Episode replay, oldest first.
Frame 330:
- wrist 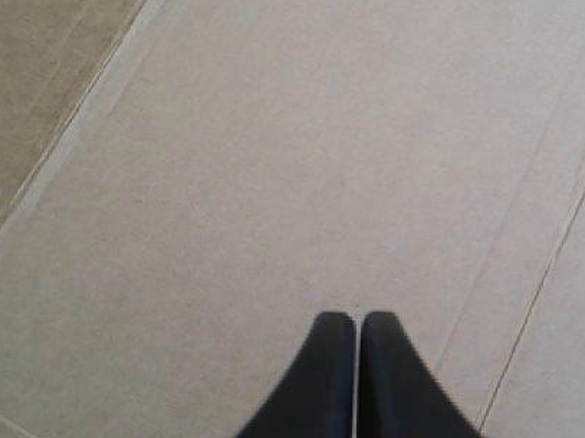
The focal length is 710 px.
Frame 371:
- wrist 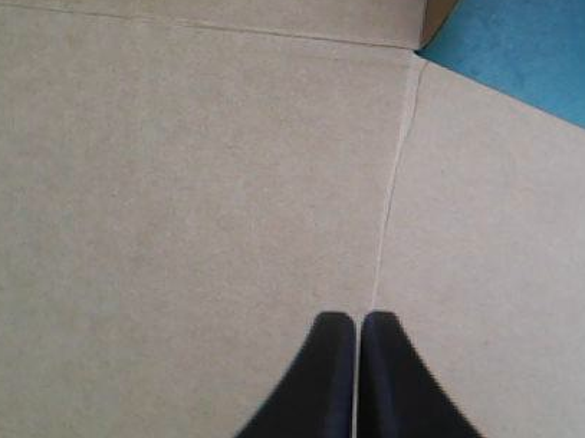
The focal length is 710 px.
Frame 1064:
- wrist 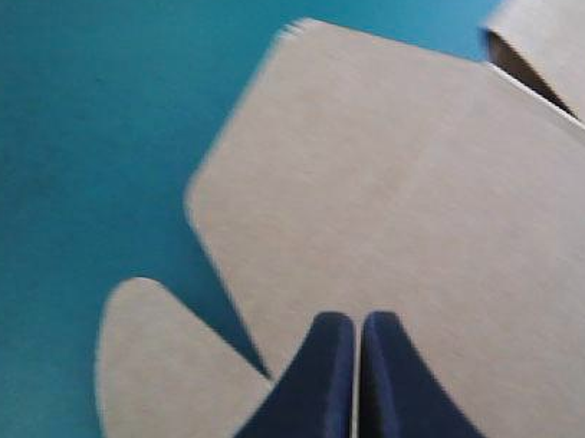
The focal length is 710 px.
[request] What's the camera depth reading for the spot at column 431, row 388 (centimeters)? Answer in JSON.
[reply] {"estimate_cm": 9.3}
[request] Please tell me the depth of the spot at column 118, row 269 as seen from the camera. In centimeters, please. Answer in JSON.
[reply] {"estimate_cm": 42.5}
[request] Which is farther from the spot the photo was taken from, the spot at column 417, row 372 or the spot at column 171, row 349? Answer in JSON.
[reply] {"estimate": "spot at column 171, row 349"}
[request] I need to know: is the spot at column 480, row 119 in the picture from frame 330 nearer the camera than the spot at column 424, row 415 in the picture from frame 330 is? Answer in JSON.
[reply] {"estimate": false}
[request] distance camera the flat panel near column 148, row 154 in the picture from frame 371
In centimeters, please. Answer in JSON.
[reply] {"estimate_cm": 27.2}
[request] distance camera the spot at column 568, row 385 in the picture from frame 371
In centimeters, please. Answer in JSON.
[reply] {"estimate_cm": 23.7}
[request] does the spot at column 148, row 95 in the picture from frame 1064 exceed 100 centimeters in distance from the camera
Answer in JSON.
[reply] {"estimate": false}
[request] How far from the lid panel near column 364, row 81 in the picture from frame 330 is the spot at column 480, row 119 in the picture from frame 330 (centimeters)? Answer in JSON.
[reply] {"estimate_cm": 4.8}
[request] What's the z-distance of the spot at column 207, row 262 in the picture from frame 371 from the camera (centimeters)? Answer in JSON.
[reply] {"estimate_cm": 26.1}
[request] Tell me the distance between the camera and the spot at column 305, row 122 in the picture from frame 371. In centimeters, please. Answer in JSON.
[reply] {"estimate_cm": 26.6}
